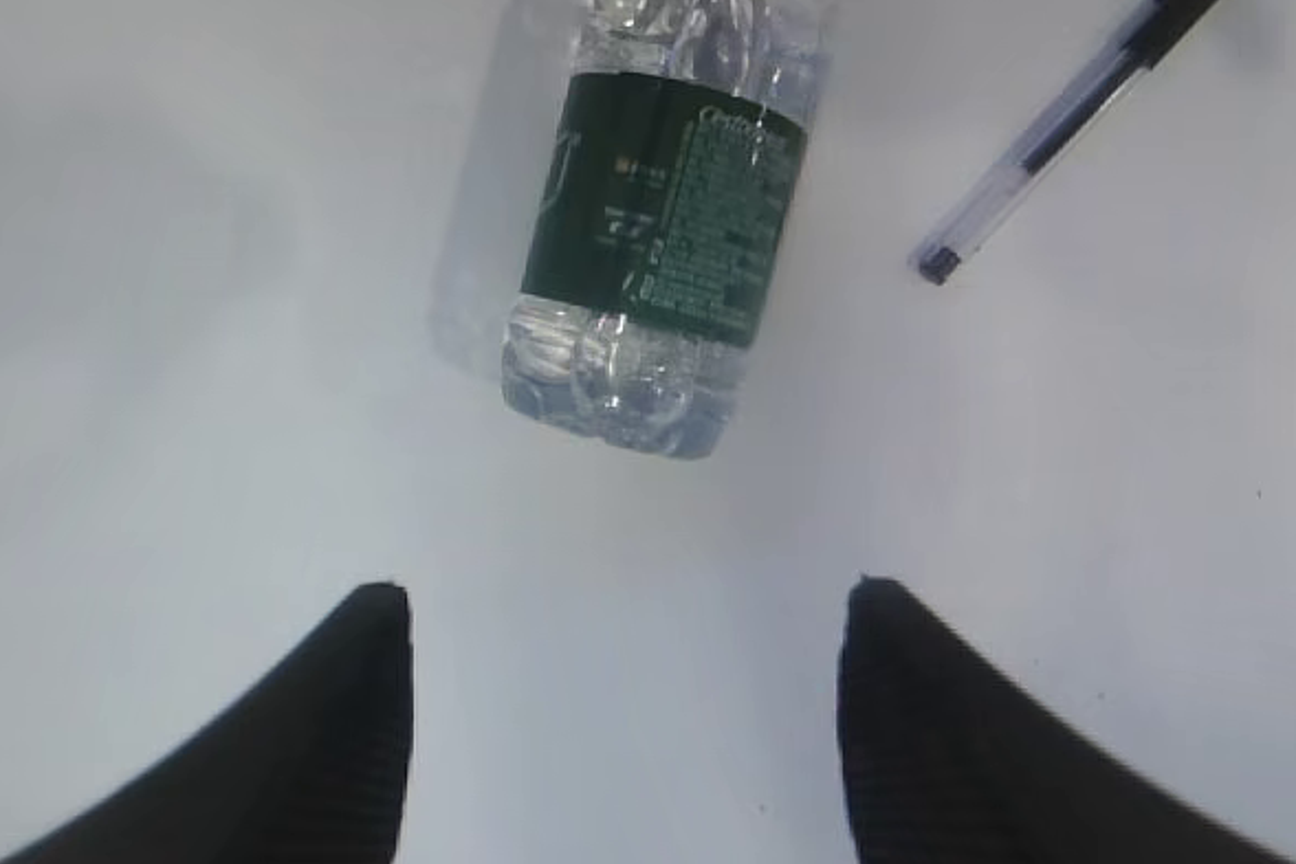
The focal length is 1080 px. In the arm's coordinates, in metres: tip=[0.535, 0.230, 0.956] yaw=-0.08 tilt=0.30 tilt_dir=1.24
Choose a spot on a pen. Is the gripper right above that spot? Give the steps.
Pen: at (1101, 91)
Where the gripper would land: (568, 440)
Gap right in the picture: about 0.148 m
Gap up in the picture: about 0.096 m
Picture right, in the arm's axes = (cos(yaw), sin(yaw)) = (cos(-0.08), sin(-0.08)) = (0.997, -0.080)
Picture up, in the arm's axes = (-sin(yaw), cos(yaw)) = (0.080, 0.997)
Move = gap right * picture right + gap up * picture up = 0.148 * (0.997, -0.080) + 0.096 * (0.080, 0.997) = (0.155, 0.084) m
Target = tip + move = (0.535, 0.230) + (0.155, 0.084) = (0.690, 0.314) m
Length of the move = sqrt(0.155^2 + 0.084^2) = 0.176 m
Lined up (within 0.02 m)? 0.176 >= 0.02, so no
